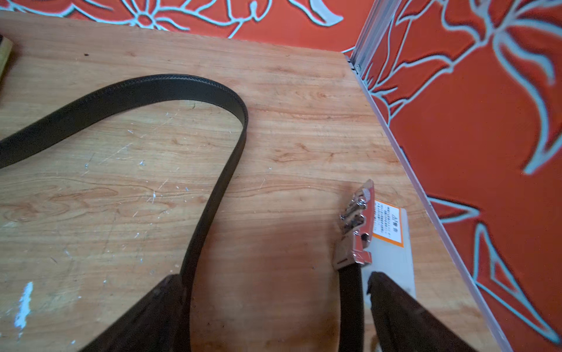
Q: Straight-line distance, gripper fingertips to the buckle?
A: 11.2 centimeters
